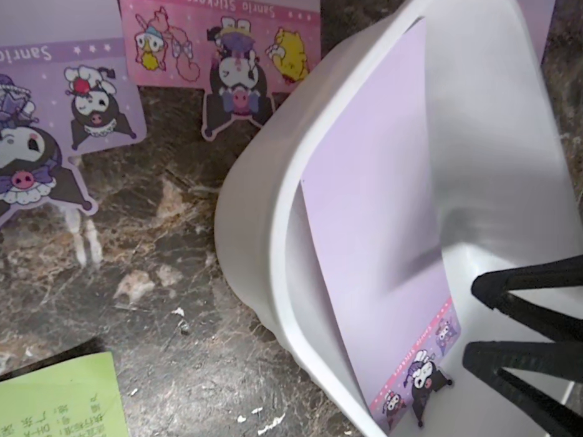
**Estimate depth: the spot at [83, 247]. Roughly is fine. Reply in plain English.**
The depth is 151 mm.

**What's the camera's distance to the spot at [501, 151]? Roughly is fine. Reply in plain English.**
About 237 mm.

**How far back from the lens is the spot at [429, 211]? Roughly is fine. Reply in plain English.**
It's 257 mm away.

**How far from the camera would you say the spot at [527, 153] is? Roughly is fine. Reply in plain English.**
Close to 230 mm.

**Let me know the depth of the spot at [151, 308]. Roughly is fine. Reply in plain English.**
Approximately 168 mm.

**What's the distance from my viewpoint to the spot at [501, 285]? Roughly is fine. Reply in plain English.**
224 mm.

